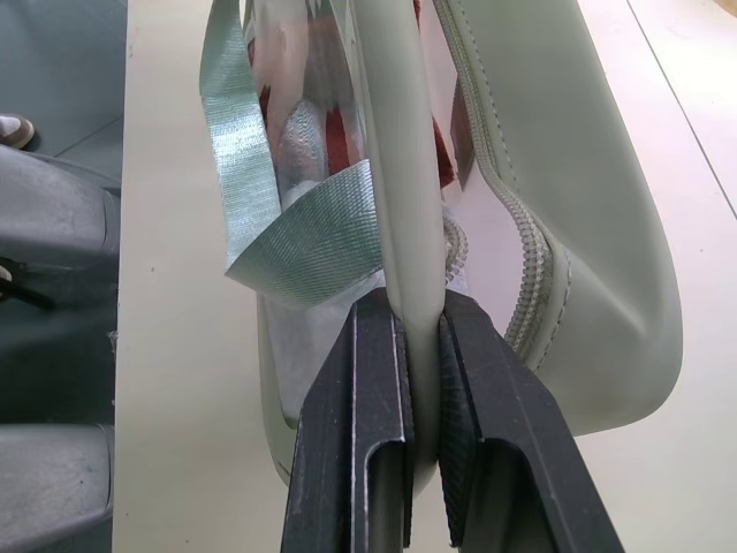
Operator: The surface at x=510, y=57 — depth? Use cm.
Robot: 11.2 cm
Operator: depth of the surface at x=168, y=22 relative to the surface at x=364, y=304, how much more
Use cm.
Robot: 20.2 cm
Operator: what is distance of the surface at x=223, y=32 to the camera
Use cm.
Robot: 17.6 cm
